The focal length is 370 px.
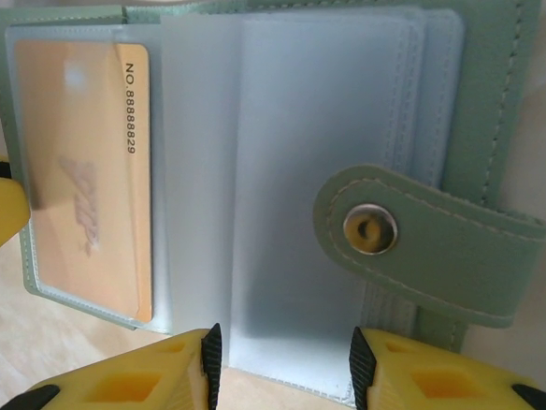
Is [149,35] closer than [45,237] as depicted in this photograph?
Yes

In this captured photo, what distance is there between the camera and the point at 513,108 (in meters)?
0.07

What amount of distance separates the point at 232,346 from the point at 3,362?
185mm

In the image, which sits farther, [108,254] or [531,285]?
[108,254]

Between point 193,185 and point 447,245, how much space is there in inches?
2.60

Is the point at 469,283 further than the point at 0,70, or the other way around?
the point at 0,70

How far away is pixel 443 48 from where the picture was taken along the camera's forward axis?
0.232 ft

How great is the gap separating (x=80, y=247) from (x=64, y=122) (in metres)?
0.04

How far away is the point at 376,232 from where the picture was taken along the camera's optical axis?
0.250ft

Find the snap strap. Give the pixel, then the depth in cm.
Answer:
(423, 233), 7.2 cm

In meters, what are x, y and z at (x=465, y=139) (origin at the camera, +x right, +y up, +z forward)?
(0.039, 0.014, 0.074)

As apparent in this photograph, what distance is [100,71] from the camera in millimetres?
107

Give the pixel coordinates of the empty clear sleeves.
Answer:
(293, 167)

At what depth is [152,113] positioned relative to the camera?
0.10 meters

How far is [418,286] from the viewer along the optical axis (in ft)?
0.25

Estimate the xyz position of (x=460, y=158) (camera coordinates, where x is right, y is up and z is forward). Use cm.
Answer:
(3.9, 1.0, 7.5)

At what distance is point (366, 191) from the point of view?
76mm

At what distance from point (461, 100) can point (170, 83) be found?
0.07m

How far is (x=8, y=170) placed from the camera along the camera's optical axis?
0.482ft
